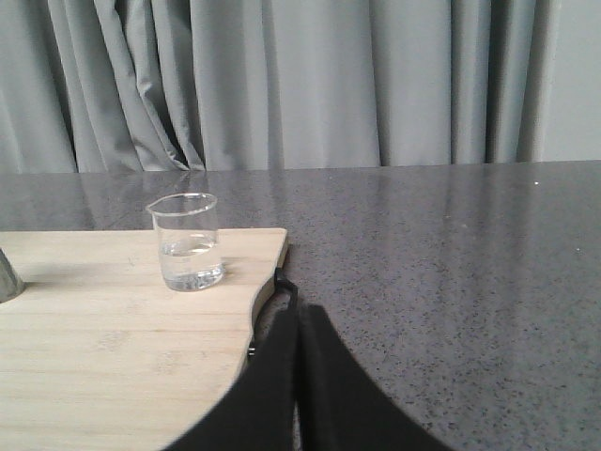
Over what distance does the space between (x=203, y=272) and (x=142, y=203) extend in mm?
320

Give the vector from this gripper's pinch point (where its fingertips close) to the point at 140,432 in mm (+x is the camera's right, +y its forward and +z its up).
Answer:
(-71, 83, -62)

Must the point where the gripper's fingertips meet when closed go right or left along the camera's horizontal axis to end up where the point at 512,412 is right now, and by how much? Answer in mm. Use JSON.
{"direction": "right", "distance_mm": 101}

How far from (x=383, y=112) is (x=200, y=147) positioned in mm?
306

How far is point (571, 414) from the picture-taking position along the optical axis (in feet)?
0.735

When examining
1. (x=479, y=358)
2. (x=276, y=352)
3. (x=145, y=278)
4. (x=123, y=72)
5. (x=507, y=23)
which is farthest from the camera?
(x=123, y=72)

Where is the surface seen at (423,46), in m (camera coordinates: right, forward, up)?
(0.175, 0.675, 0.246)

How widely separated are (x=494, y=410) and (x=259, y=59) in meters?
0.625

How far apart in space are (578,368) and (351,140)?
0.526 metres

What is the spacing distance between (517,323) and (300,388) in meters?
0.250

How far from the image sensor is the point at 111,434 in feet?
0.655

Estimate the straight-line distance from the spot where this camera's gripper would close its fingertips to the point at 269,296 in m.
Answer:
0.233

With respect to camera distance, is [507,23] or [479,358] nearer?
[479,358]

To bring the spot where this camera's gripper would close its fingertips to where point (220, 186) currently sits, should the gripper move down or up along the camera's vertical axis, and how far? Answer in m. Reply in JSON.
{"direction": "up", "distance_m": 0.074}

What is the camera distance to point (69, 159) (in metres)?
0.806

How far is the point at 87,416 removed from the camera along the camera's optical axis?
0.211 meters

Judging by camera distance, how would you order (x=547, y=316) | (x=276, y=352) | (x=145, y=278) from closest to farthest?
(x=276, y=352), (x=547, y=316), (x=145, y=278)

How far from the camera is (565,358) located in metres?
0.265

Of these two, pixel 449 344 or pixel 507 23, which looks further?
pixel 507 23

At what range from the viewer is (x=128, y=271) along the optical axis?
14.49 inches

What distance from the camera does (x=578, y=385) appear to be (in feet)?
0.798

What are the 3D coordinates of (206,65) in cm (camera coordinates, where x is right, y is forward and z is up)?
(-15.1, 71.0, 23.1)

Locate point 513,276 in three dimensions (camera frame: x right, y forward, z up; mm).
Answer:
(163, 361, -48)

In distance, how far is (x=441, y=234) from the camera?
45.2 cm

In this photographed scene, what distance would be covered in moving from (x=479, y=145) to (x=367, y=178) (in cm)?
19.7

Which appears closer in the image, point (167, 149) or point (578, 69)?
point (578, 69)

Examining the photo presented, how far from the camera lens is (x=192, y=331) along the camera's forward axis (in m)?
0.278
